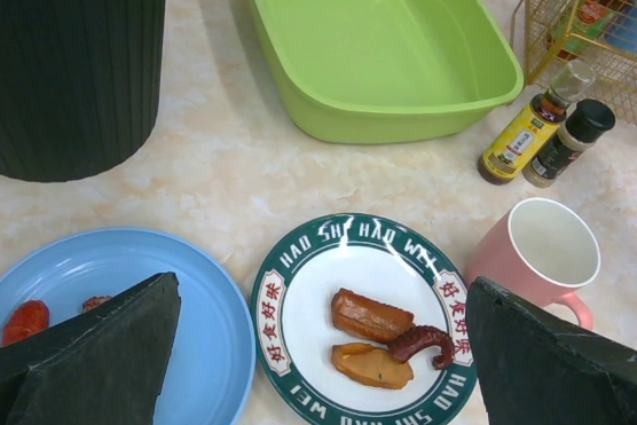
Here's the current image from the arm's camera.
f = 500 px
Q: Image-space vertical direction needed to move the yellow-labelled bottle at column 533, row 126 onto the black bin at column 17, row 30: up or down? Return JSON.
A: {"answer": "up"}
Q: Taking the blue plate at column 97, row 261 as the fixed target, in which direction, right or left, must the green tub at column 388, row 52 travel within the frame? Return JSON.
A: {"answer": "left"}
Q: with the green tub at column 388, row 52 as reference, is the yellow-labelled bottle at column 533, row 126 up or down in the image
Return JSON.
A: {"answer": "down"}
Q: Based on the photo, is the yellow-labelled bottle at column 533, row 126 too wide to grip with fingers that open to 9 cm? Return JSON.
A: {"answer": false}
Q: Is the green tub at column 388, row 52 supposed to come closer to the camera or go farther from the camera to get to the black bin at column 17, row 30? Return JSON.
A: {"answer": "closer"}
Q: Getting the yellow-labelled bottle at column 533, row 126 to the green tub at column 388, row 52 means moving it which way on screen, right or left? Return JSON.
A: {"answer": "left"}
